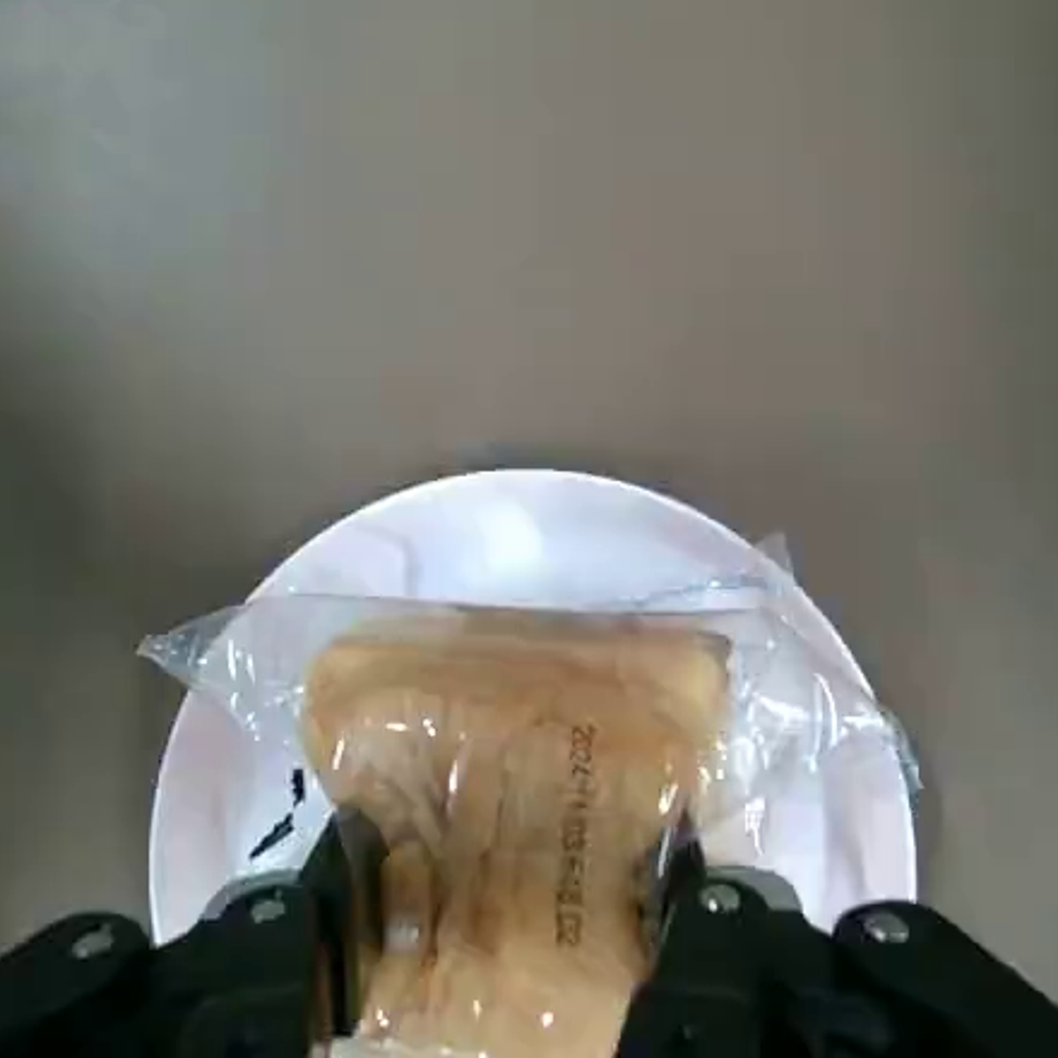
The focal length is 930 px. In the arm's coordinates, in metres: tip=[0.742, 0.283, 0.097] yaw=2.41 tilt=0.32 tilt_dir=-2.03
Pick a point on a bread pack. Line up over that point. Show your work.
Bread pack: pixel (513, 746)
Where the gripper would land: (524, 811)
Error right in the picture ≈ 0.000 m
Error up in the picture ≈ 0.011 m
Picture right, in the arm's axes = (cos(yaw), sin(yaw)) = (cos(2.41), sin(2.41)) = (-0.744, 0.668)
Picture up, in the arm's axes = (-sin(yaw), cos(yaw)) = (-0.668, -0.744)
Move = error right × picture right + error up × picture up = 0.000 × (-0.744, 0.668) + 0.011 × (-0.668, -0.744) = (-0.007, -0.008) m
New position = tip + move = (0.742, 0.283) + (-0.007, -0.008) = (0.735, 0.275) m
Length of the move = √((-0.007)² + (-0.008)²) = 0.011 m
Lined up before moving (within 0.02 m)? 0.011 < 0.02, so yes
